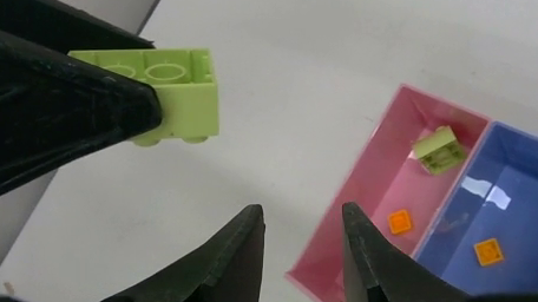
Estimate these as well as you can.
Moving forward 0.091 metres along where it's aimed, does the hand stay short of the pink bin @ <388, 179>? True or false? true
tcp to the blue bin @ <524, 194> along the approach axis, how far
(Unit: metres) 0.115
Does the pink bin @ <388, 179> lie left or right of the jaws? right
